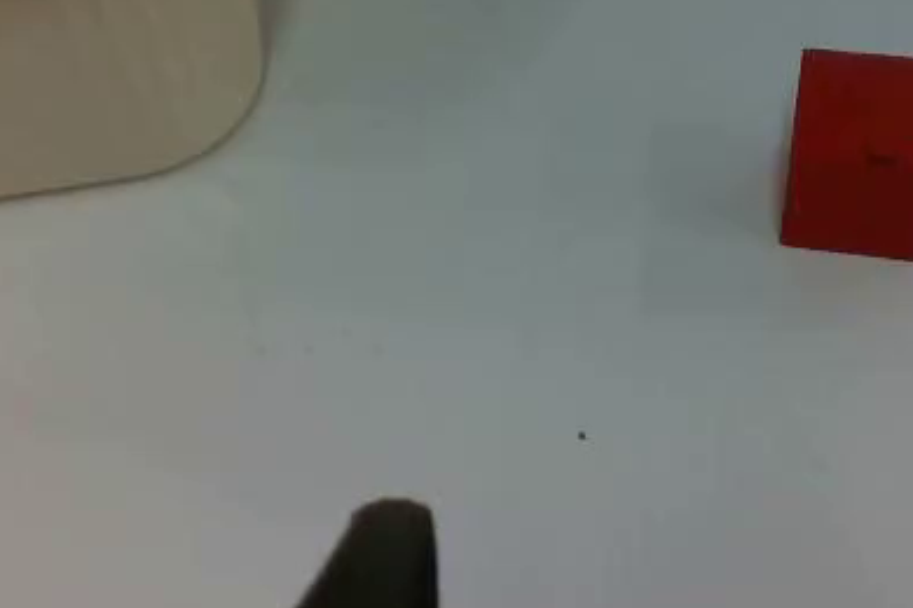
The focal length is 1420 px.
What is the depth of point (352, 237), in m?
0.495
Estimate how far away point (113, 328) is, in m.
0.474
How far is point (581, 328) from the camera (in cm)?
46.2
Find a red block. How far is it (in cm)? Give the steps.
Pixel: (872, 127)
Edges: (860, 252), (883, 57)
Apparent size = sqrt((883 - 860)^2 + (252 - 57)^2) = 196 px
Physical size: about 6.4 cm
Depth = focal length * physical size / apparent size = 1420 * 6.4 / 196 = 46.4 cm
